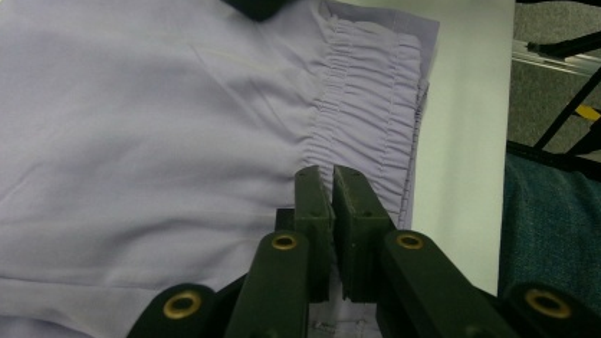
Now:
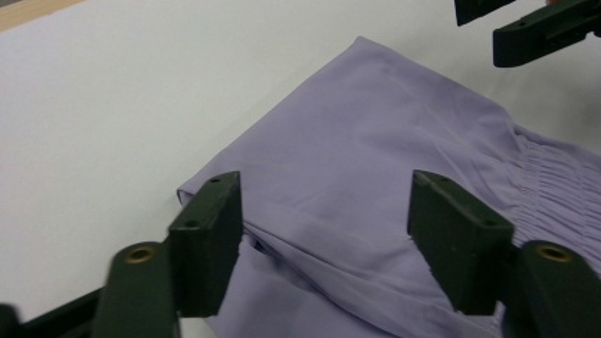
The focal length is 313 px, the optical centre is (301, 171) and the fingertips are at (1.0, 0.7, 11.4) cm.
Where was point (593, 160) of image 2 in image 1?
[415, 25]
